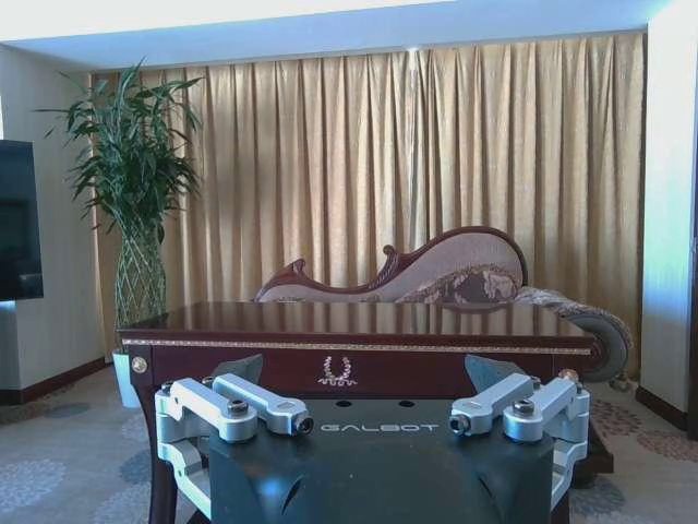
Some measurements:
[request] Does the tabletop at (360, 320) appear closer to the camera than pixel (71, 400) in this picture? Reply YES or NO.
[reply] YES
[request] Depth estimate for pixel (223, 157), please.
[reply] 3.27 meters
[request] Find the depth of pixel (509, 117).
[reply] 3.01 meters
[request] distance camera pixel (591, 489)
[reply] 1.72 meters
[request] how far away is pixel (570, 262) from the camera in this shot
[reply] 3.00 meters
